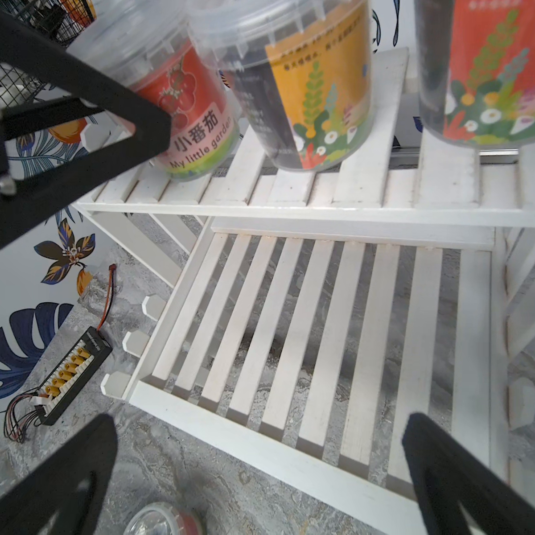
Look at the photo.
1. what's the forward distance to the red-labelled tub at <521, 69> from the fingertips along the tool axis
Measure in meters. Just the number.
0.035
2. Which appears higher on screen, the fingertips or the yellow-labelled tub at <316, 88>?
the yellow-labelled tub at <316, 88>
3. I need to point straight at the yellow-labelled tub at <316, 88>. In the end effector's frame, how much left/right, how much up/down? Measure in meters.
0.018 right, then 0.092 up
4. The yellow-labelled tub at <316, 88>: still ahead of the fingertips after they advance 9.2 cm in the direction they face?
no
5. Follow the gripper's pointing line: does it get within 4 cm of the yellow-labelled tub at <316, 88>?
no
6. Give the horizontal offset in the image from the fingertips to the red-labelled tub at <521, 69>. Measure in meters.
0.071 right
